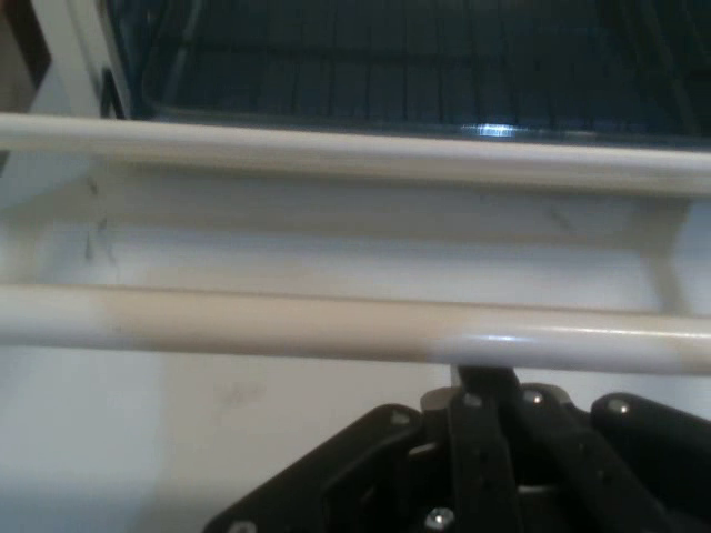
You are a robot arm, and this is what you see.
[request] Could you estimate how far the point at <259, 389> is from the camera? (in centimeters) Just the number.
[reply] 36
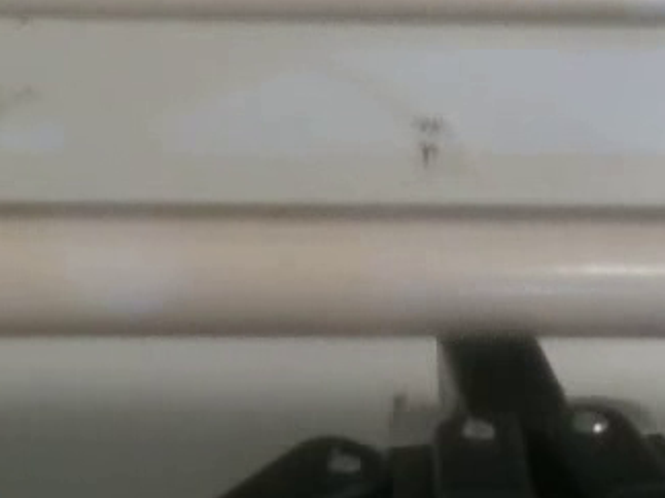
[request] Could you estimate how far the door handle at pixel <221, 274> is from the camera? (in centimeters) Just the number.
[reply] 15
